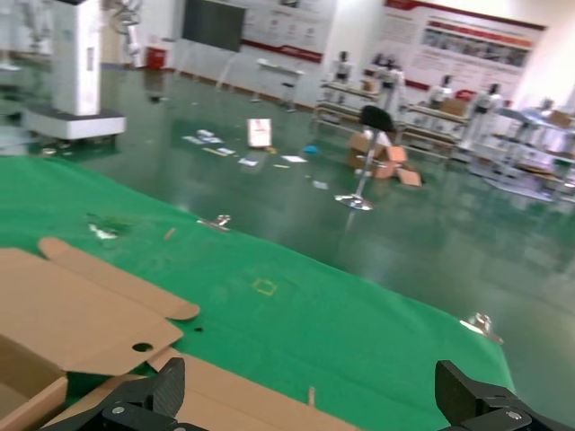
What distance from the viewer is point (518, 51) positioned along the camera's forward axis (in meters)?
5.067

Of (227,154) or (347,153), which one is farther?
(347,153)

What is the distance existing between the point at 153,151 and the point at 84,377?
3468mm

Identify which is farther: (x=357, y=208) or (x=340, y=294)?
(x=357, y=208)

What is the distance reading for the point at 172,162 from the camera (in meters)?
3.373

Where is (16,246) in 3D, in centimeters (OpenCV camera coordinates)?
(-45.8, 4.8, 58.5)

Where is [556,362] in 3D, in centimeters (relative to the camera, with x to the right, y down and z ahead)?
(155.2, 84.0, 202.2)

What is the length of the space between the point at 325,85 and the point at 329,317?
601.6 cm

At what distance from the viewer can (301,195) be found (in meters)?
3.434

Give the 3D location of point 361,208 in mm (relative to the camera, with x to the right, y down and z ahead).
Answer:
(716, -91, 3500)

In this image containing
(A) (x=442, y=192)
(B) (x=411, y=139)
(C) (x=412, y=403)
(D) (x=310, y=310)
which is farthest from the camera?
(B) (x=411, y=139)

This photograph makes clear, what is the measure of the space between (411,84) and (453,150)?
1.271m

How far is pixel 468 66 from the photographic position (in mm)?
5317

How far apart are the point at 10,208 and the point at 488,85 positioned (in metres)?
6.183

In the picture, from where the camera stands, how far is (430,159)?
5886 millimetres

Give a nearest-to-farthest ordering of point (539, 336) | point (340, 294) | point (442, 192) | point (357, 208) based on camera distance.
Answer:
point (340, 294)
point (539, 336)
point (357, 208)
point (442, 192)

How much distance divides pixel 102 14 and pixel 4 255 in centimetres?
308.8

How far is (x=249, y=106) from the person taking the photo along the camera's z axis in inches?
243.19

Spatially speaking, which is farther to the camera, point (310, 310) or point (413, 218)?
point (413, 218)

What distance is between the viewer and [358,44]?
573.7 cm

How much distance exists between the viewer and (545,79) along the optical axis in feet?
16.574

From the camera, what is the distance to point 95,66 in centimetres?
284.4

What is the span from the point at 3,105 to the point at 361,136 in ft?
12.586
